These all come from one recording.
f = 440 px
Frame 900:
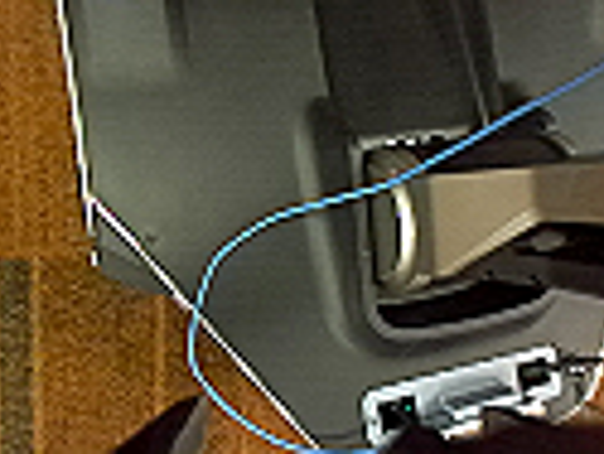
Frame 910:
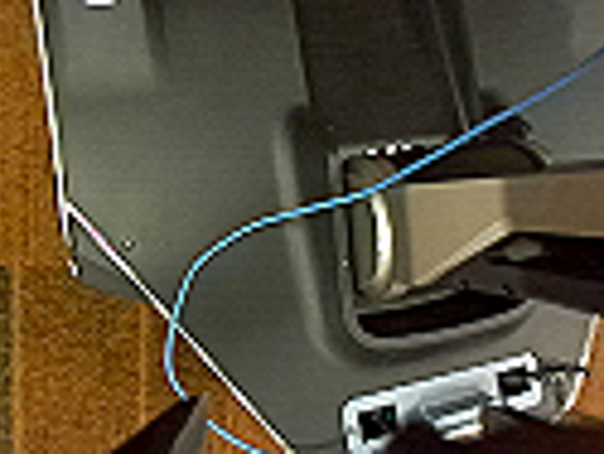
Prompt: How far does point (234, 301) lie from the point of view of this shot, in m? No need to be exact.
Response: 0.37 m

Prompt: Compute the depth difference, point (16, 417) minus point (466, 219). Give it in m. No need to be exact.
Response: 0.34 m

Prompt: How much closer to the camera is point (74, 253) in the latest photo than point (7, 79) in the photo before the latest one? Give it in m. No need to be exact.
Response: 0.22 m

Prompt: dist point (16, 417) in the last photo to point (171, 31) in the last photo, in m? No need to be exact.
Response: 0.59 m

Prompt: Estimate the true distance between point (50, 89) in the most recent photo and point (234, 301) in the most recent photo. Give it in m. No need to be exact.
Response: 0.23 m

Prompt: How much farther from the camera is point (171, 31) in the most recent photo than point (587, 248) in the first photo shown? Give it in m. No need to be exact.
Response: 0.11 m

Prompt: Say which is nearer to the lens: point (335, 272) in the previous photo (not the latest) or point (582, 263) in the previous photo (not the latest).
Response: point (582, 263) in the previous photo (not the latest)

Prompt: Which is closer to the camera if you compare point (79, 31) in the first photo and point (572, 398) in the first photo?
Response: point (79, 31) in the first photo

